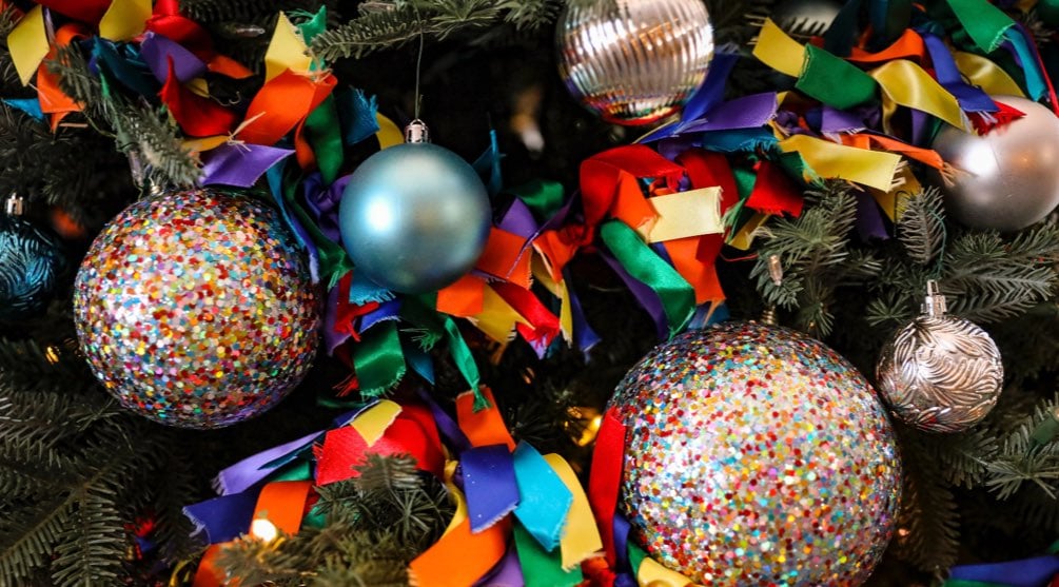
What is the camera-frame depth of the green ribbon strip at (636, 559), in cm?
61.0
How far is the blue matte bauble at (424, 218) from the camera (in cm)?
55.9
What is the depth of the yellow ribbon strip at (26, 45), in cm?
59.0
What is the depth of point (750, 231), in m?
0.68
